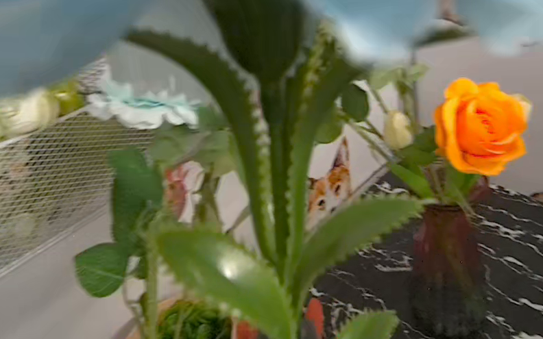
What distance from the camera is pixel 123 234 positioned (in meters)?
0.303

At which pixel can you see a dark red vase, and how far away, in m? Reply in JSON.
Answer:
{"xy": [446, 276], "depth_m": 0.588}

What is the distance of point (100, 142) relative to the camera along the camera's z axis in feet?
1.384

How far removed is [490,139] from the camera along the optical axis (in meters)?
0.363

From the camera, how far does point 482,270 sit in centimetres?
61.0

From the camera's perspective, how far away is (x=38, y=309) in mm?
576

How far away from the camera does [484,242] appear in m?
0.759

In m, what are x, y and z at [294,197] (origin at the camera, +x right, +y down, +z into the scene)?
(0.004, 0.004, 0.091)

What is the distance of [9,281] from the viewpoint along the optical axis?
54.5cm

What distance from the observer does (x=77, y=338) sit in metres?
0.622

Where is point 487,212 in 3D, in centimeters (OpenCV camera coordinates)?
(37.4, 6.5, 80.6)
